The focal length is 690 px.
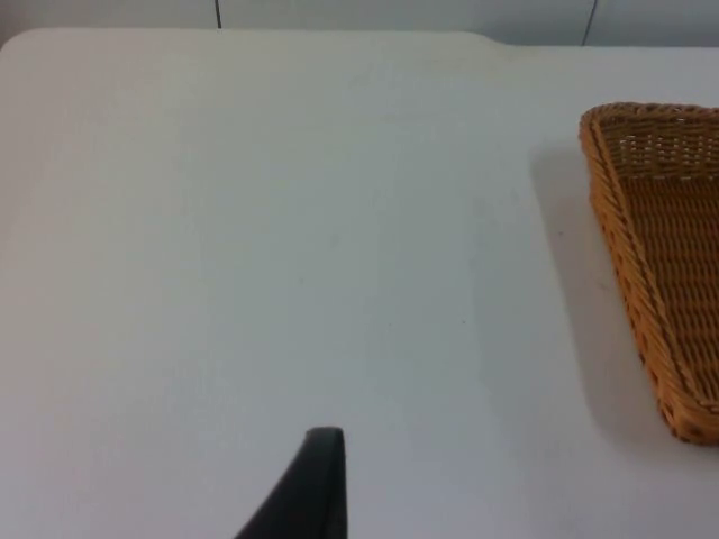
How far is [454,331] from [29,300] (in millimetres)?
304

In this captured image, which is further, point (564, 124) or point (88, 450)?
point (564, 124)

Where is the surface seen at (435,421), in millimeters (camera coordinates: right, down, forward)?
(46, 90, 445)

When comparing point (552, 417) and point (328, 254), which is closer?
point (552, 417)

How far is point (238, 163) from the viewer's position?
60.8 centimetres

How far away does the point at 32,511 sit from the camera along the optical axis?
39.5 centimetres

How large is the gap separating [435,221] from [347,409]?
0.193m

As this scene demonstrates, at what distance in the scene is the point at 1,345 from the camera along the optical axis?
1.541 feet

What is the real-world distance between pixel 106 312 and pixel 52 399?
0.073m

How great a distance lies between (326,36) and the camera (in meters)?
0.758

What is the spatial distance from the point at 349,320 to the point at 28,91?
411 mm

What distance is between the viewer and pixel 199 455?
1.385 feet

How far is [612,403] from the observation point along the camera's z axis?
0.460 meters

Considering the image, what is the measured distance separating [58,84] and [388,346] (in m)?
0.437

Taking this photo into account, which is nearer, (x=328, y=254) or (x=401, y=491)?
(x=401, y=491)

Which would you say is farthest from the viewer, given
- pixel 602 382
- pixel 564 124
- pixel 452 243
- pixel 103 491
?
pixel 564 124

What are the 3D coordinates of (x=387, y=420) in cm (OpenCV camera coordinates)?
(1.5, 8.9, 44.3)

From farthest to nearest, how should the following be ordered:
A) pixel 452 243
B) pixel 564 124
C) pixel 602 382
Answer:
pixel 564 124 → pixel 452 243 → pixel 602 382

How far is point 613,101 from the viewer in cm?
69.6

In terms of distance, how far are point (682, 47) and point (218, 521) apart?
700 millimetres

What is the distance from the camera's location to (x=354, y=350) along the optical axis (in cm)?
47.9

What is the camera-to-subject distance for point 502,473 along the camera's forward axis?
42.3 centimetres

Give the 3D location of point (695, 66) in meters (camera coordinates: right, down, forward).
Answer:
(0.357, -0.231, 0.747)
